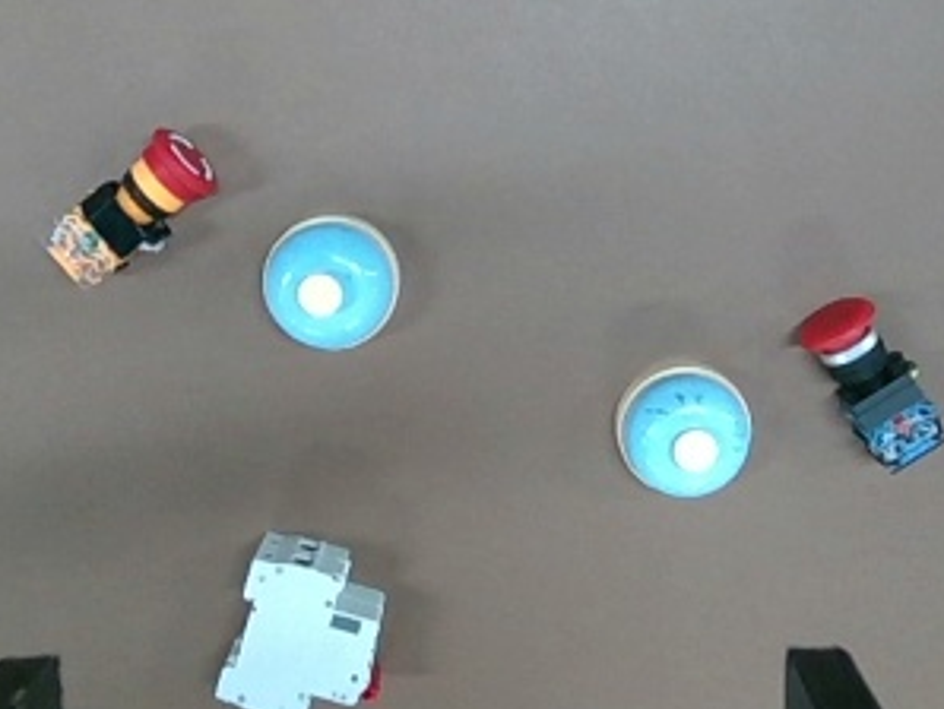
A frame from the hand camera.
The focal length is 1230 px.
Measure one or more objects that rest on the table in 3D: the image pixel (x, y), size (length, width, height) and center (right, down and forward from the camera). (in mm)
1. blue round cap: [331, 283]; [58, 58, 39]; [-63, -35, 568] mm
2. small toy figure: [125, 216]; [80, 37, 30]; [-154, -67, 567] mm
3. blue round cap: [682, 432]; [57, 53, 38]; [98, 34, 582] mm

